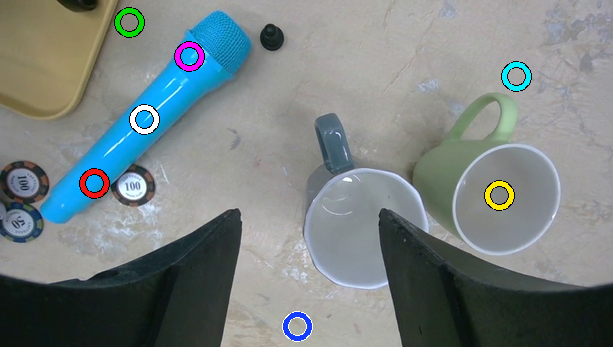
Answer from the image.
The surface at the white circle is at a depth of 10.0 in.
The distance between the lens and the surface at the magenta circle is 9.4 in.
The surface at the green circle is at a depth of 10.6 in.
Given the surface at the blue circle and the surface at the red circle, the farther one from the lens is the surface at the blue circle.
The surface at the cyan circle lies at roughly 12.1 in from the camera.
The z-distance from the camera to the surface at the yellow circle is 10.6 in.
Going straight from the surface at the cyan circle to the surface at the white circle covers 13.6 in.
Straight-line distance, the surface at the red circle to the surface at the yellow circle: 13.7 in.
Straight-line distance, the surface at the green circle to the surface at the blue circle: 13.2 in.
